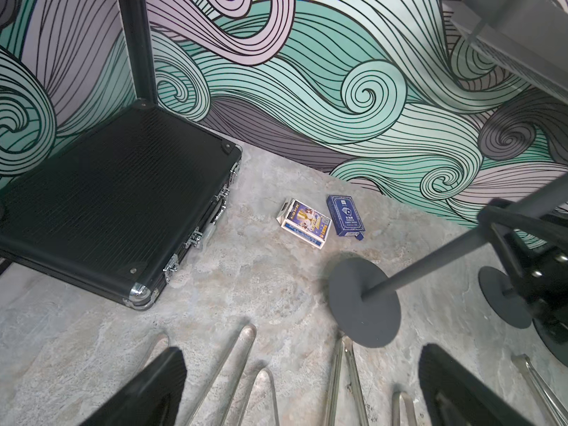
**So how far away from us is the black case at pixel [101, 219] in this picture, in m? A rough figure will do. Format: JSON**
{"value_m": 0.31}

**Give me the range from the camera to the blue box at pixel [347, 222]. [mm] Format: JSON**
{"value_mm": 511}

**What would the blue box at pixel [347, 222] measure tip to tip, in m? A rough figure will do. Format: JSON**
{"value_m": 0.09}

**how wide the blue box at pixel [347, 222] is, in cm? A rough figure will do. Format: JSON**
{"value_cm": 6}

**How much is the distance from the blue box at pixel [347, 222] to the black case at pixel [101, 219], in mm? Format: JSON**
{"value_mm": 412}

